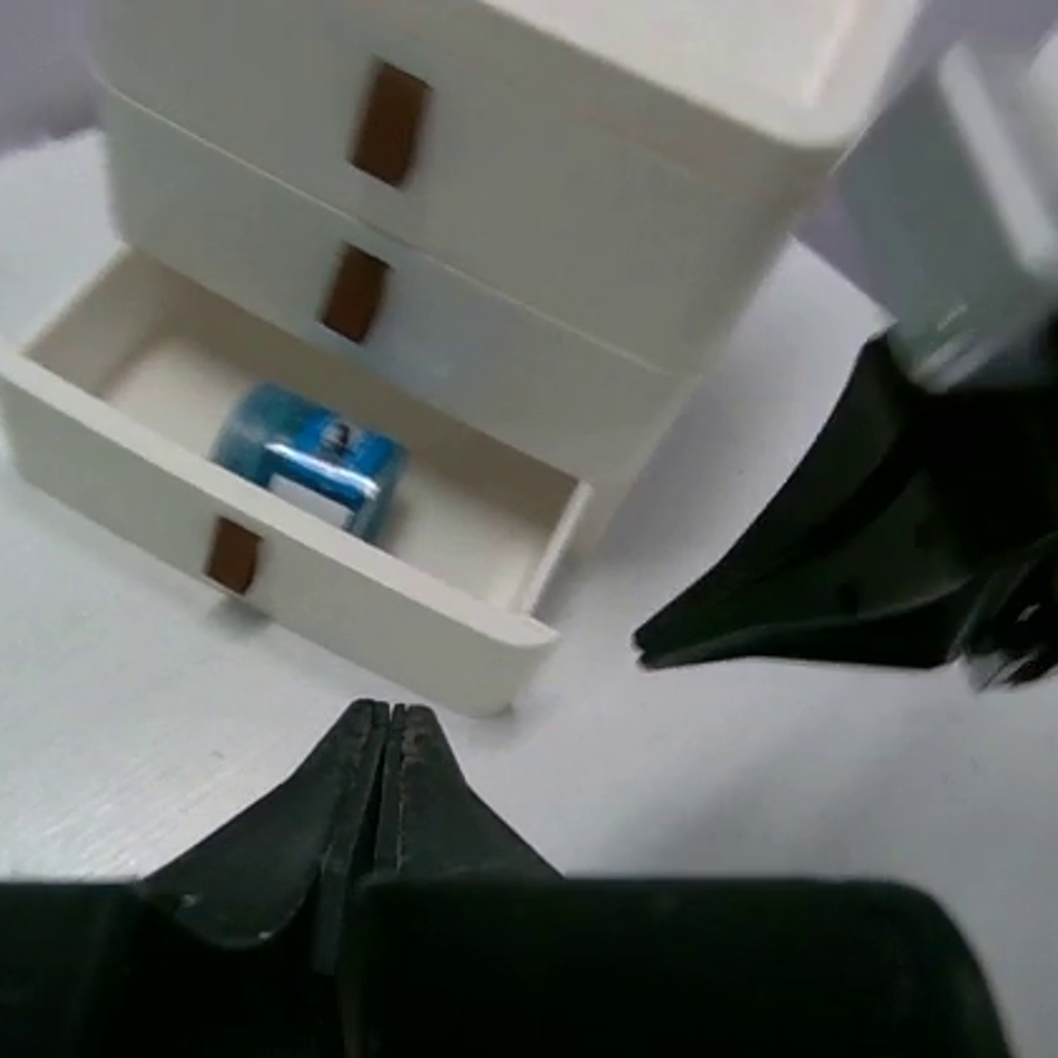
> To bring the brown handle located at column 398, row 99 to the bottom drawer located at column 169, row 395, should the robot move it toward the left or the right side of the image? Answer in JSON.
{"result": "left"}
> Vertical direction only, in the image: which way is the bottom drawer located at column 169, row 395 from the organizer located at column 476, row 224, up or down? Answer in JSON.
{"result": "down"}
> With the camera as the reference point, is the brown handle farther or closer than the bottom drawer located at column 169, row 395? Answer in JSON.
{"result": "closer"}
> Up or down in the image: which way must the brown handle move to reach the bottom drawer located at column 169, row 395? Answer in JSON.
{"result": "down"}
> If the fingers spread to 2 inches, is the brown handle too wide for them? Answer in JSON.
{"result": false}
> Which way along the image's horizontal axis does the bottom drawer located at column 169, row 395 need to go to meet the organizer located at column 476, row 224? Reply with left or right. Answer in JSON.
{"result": "right"}
